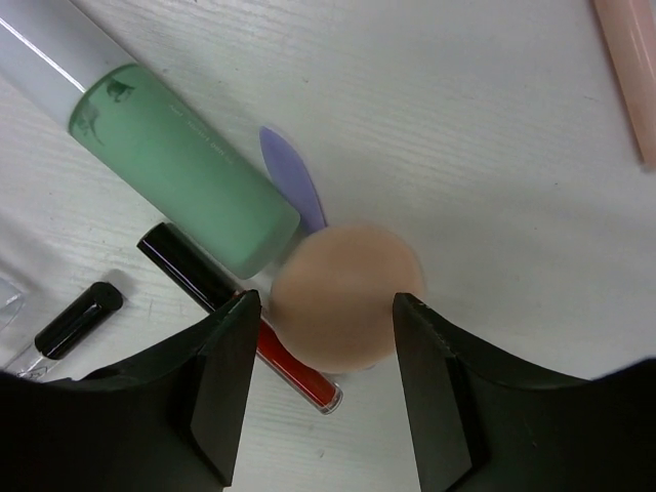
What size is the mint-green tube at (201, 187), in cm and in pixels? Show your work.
Real size ≈ 7.1 cm
Endpoints: (92, 87), (276, 255)
Size in the image = sqrt((276 - 92)^2 + (255 - 87)^2) = 249 px
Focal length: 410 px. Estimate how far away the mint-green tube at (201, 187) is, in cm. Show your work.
Depth = focal length * real size / size in the image = 410 * 7.1 / 249 = 11.7 cm
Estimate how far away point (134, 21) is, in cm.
13.2
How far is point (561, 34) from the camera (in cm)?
13.7
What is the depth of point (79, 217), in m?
0.152
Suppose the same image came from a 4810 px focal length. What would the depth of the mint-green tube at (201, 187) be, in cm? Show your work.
Depth = focal length * real size / size in the image = 4810 * 7.1 / 249 = 137.2 cm
